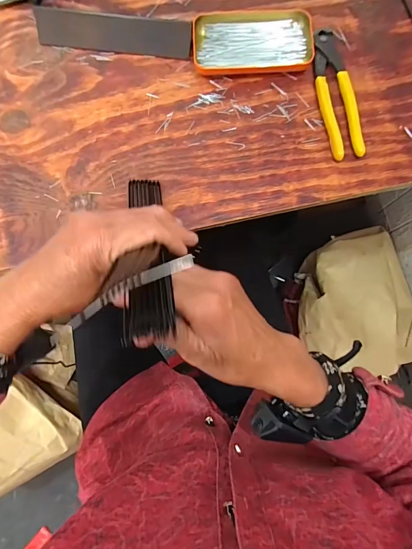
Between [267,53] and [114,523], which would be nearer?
[114,523]

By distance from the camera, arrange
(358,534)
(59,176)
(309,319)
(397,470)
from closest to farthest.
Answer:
(358,534)
(397,470)
(59,176)
(309,319)

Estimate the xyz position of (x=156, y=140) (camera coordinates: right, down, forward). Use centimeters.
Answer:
(-6.0, -16.5, 42.0)

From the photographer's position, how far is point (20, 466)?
29.88 inches

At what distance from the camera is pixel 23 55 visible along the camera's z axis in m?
0.443

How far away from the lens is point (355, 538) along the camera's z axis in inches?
8.29

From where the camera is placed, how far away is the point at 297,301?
1.010 meters

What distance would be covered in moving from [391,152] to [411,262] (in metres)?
0.743

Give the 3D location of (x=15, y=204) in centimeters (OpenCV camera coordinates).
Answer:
(-22.8, -8.4, 41.0)

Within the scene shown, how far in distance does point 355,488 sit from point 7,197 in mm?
470

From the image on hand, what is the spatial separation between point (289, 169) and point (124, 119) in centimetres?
21.3

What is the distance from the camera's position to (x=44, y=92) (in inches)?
17.12

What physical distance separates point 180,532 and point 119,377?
0.344m

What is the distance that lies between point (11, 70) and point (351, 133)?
43.7 centimetres

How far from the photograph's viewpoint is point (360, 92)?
432 mm

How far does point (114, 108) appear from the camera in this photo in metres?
0.429

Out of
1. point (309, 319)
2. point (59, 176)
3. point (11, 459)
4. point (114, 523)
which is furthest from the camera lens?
point (309, 319)

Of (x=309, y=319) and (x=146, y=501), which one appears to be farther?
(x=309, y=319)

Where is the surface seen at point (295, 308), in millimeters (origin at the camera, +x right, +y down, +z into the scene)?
(264, 99, 1007)

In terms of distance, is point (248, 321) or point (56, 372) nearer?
point (248, 321)

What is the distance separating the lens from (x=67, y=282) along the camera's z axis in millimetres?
259

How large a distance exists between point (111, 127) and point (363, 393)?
40.7 cm

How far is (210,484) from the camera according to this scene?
0.948 feet
